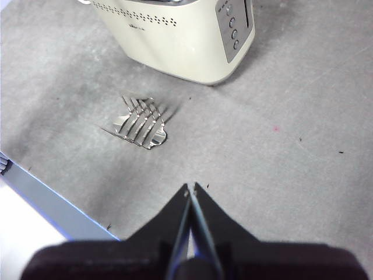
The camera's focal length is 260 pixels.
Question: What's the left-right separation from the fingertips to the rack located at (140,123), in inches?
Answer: Roughly 4 in left.

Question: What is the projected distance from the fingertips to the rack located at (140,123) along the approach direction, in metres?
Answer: 0.34 m forward.

